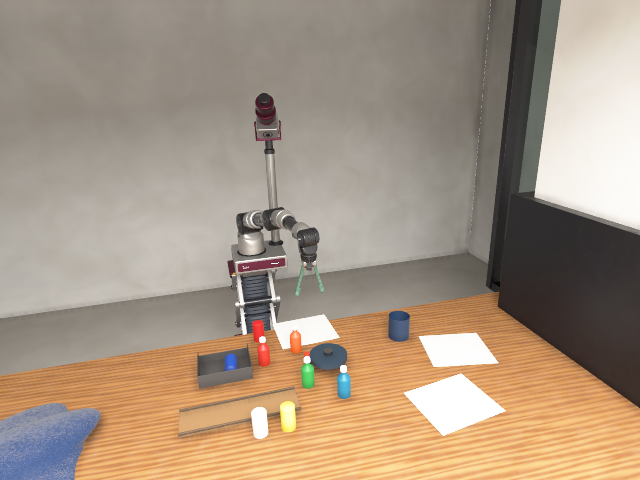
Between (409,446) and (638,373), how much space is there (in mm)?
882

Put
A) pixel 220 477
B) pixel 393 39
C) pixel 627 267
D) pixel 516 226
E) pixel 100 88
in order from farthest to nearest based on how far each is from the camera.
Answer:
pixel 393 39 > pixel 100 88 > pixel 516 226 > pixel 627 267 > pixel 220 477

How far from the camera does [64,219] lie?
3.769m

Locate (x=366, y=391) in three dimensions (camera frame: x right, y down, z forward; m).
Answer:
(0.184, 0.598, 1.689)

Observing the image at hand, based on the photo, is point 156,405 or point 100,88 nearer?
point 156,405

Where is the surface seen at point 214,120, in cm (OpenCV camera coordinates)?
(-94.6, -107.1, 383.3)

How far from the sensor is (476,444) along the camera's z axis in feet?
4.668

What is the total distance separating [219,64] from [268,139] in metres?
1.759

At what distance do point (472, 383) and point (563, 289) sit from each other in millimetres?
579

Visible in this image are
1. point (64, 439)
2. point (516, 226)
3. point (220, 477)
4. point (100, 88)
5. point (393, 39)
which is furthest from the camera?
point (393, 39)

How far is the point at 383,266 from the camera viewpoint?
4.715 metres

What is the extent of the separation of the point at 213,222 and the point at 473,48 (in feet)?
10.135

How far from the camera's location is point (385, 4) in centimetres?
390.1

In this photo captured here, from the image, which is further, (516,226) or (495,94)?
(495,94)

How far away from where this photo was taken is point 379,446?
142.9 cm

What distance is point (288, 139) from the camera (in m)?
4.058

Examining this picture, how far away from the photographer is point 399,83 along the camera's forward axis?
4.167m

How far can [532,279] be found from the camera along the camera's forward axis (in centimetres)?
200.8

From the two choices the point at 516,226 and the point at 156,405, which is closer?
the point at 156,405

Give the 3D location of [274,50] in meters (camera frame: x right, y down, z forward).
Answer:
(-0.402, -1.675, 3.780)

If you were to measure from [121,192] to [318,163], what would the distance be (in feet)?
6.007

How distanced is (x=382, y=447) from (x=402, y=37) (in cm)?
373.0

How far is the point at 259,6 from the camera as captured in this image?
11.943 feet
